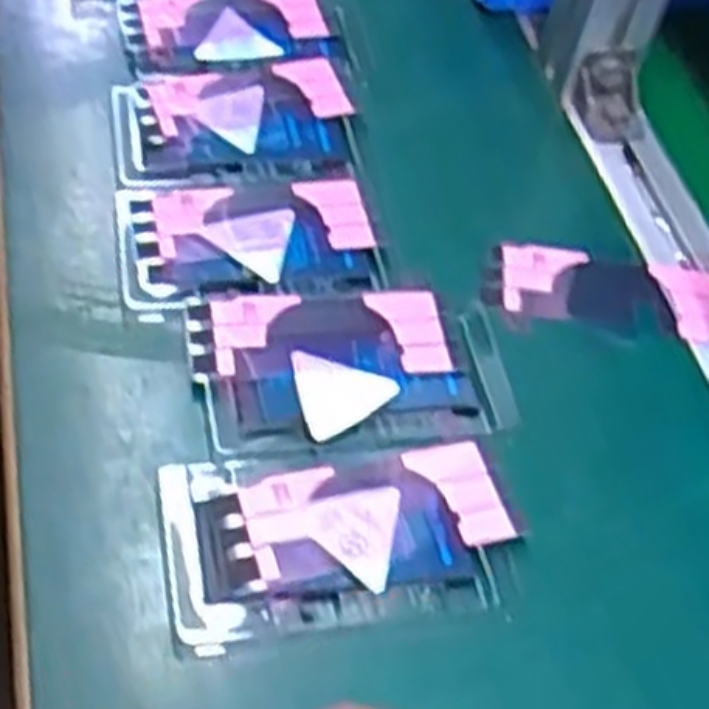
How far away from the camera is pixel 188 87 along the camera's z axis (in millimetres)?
603

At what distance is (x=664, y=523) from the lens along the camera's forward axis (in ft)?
1.632

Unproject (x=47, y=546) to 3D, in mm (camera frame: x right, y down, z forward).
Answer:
(-113, 71, 435)

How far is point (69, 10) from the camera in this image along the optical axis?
0.643 m

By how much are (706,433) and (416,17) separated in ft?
0.966

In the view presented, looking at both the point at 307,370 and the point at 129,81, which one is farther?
the point at 129,81

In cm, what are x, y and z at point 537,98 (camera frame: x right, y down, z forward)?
(9.9, -13.9, 65.5)

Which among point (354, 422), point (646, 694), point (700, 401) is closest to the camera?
point (646, 694)

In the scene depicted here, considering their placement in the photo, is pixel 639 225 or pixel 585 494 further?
pixel 639 225

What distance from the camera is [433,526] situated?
1.522ft

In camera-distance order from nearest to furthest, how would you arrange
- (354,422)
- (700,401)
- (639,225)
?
(354,422) → (700,401) → (639,225)

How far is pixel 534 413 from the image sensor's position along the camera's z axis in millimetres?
518

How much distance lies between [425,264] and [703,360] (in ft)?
0.424

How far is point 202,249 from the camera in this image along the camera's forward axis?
0.536 m

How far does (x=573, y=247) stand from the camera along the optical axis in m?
0.580

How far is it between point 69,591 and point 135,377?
102 mm

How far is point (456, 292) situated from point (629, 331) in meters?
0.081

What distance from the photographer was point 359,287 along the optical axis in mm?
541

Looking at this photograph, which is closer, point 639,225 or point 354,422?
point 354,422

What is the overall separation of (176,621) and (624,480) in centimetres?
19.4

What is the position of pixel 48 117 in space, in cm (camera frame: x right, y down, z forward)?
(-15.3, -11.9, 58.4)

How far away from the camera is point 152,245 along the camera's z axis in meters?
0.531

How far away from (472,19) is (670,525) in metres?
0.327
